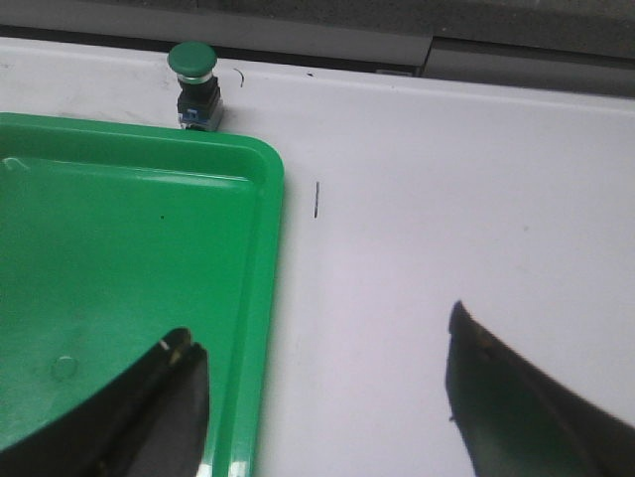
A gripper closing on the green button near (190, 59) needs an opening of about 37 millimetres.
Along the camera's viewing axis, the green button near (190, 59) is 385 millimetres out.
